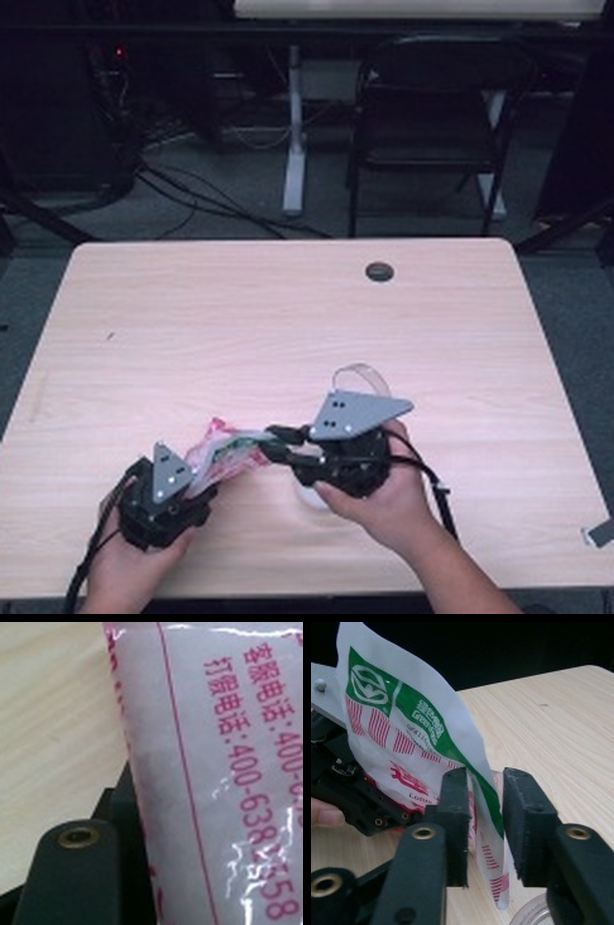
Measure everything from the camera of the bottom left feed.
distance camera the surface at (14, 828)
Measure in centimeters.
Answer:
15.2
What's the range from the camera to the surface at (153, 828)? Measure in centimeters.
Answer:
8.1
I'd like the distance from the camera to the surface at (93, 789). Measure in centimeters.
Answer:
15.2
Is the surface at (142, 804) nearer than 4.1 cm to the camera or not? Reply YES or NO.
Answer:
NO
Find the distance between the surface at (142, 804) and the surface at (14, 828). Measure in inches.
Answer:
3.1
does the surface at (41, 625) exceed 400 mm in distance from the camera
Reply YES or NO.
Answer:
NO
